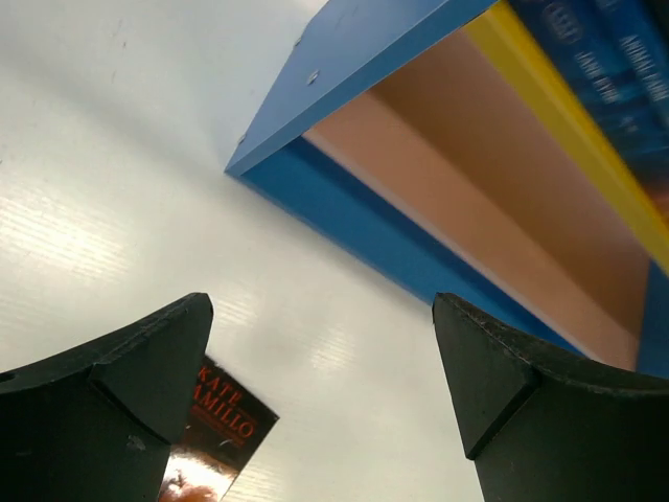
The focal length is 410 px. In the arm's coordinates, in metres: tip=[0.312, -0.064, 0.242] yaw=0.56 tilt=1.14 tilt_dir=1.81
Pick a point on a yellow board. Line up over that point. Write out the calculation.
Yellow board: pixel (498, 31)
Spot straight below the gripper: (176, 312)
Gap right in the image ≈ 0.052 m
Gap up in the image ≈ 0.102 m
Image right, in the arm's axes = (cos(yaw), sin(yaw)) = (cos(0.56), sin(0.56)) = (0.847, 0.531)
Image up, in the arm's axes = (-sin(yaw), cos(yaw)) = (-0.531, 0.847)
Move = gap right × image right + gap up × image up = 0.052 × (0.847, 0.531) + 0.102 × (-0.531, 0.847) = (-0.010, 0.114) m
New position = tip + move = (0.312, -0.064) + (-0.010, 0.114) = (0.302, 0.050) m
Distance to move = √((-0.010)² + 0.114²) = 0.114 m
Already lined up (within 0.02 m)? 0.114 ≥ 0.02, so no
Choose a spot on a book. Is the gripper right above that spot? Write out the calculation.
Book: pixel (568, 30)
Spot straight below the gripper: (176, 312)
Gap right in the image ≈ 0.075 m
Gap up in the image ≈ 0.102 m
Image right, in the arm's axes = (cos(yaw), sin(yaw)) = (cos(0.56), sin(0.56)) = (0.847, 0.531)
Image up, in the arm's axes = (-sin(yaw), cos(yaw)) = (-0.531, 0.847)
Move = gap right × image right + gap up × image up = 0.075 × (0.847, 0.531) + 0.102 × (-0.531, 0.847) = (0.009, 0.126) m
New position = tip + move = (0.312, -0.064) + (0.009, 0.126) = (0.321, 0.062) m
Distance to move = √(0.009² + 0.126²) = 0.126 m
Lined up (within 0.02 m)? 0.126 ≥ 0.02, so no
